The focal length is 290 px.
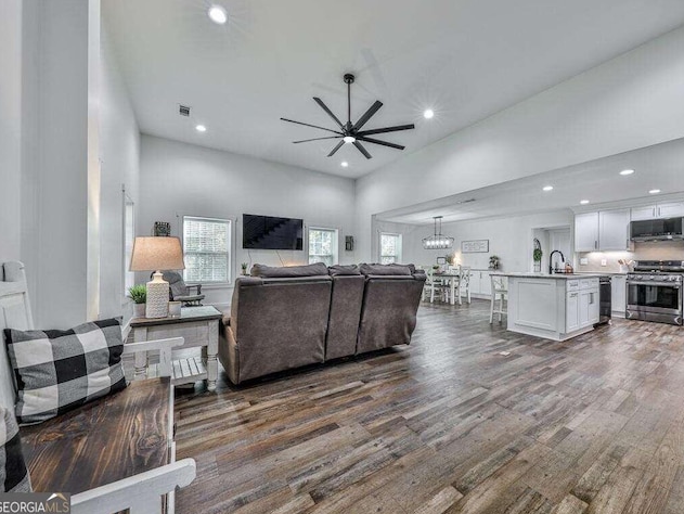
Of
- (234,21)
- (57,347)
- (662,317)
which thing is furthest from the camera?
(662,317)

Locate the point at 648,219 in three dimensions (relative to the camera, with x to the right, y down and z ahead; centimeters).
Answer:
(592, -72, 563)

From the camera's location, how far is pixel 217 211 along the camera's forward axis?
5.98 meters

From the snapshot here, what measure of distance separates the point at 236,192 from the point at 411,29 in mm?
4515

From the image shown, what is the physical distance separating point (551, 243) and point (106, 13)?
33.7 feet

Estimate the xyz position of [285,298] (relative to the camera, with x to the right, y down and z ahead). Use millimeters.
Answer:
(-490, 363, 2513)

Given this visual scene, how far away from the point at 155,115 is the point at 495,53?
4.89 m

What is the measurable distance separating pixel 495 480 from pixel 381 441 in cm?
62

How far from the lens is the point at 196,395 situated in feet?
7.68

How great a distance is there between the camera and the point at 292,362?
8.83 ft

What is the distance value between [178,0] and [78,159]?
81.6 inches

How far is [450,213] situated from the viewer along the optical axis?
7.47 metres

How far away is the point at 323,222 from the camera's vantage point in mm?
7446

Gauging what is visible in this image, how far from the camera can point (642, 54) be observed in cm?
311

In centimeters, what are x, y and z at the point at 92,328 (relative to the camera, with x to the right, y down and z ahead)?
(-117, 33, 135)

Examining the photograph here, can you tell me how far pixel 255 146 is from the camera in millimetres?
5854

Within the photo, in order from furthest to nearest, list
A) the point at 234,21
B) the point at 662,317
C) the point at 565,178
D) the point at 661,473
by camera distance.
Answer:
the point at 662,317, the point at 565,178, the point at 234,21, the point at 661,473

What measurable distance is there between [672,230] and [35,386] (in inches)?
332

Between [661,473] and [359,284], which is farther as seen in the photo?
[359,284]

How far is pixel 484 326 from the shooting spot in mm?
4829

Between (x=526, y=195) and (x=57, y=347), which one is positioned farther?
(x=526, y=195)

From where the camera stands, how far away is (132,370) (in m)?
2.78

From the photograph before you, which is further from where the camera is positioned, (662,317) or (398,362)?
(662,317)
